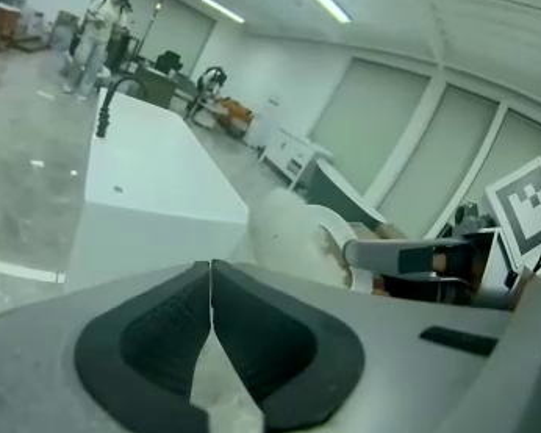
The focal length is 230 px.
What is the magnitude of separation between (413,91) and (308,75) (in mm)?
2083

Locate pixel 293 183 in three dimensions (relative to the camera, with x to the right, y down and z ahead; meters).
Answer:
(0.369, -0.512, 3.870)

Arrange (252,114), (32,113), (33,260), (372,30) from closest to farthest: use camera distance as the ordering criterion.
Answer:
1. (33,260)
2. (32,113)
3. (372,30)
4. (252,114)

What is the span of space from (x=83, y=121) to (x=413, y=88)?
452.4 centimetres

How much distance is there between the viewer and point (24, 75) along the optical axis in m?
1.600

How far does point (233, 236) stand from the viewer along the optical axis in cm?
107.1

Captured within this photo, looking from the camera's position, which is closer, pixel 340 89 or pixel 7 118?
pixel 7 118

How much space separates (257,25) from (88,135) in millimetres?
5123

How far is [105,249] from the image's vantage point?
0.727 meters

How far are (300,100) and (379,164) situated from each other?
79.66 inches

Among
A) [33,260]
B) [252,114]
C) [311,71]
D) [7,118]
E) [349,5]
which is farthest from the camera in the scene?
[252,114]

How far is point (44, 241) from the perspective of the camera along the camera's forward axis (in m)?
0.860

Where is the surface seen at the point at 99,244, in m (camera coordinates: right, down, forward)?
(-0.571, 0.131, 0.697)

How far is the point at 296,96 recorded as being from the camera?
4.518 m

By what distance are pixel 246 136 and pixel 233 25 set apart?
3113 mm

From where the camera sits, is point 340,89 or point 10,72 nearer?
point 10,72

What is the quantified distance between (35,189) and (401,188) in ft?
13.403

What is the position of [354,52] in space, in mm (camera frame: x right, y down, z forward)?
(1736, -2875, 3774)

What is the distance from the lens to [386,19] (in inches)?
98.74

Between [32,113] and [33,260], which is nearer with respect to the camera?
[33,260]

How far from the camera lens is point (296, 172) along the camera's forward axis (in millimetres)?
3870

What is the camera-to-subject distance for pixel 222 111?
4.617 metres

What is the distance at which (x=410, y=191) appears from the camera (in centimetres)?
334.2
